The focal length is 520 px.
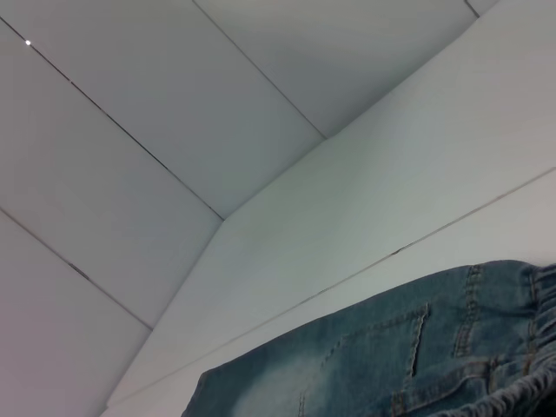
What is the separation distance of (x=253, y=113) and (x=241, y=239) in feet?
0.94

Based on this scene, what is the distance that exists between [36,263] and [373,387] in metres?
0.84

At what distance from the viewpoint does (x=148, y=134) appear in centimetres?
127.5

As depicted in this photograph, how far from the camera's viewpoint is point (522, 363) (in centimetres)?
30.2

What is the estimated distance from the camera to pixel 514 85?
0.62 m

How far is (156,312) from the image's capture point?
116.0 cm

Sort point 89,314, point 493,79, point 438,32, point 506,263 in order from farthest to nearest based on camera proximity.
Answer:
point 89,314, point 438,32, point 493,79, point 506,263

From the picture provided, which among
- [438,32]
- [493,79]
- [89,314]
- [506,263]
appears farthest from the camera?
[89,314]

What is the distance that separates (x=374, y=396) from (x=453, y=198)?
23.6 cm

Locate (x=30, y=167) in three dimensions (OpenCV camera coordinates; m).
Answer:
(-0.521, -0.088, 1.097)

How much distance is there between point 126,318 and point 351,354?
0.77 m

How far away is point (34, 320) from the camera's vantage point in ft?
3.25

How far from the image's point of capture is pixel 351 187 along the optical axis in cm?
80.9

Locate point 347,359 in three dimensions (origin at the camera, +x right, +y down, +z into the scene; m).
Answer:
(0.055, 0.129, 0.454)

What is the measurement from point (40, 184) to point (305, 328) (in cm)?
77.8

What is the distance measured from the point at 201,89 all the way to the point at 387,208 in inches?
26.27

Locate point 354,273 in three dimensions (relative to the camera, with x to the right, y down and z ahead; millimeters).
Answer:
(80, 71, 584)

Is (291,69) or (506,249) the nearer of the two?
(506,249)

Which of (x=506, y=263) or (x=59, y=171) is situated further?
(x=59, y=171)

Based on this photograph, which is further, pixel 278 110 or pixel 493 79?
pixel 278 110

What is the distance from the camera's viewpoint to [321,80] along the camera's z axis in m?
1.08

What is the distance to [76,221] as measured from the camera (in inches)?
44.00

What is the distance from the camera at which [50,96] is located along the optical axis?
1.19 meters
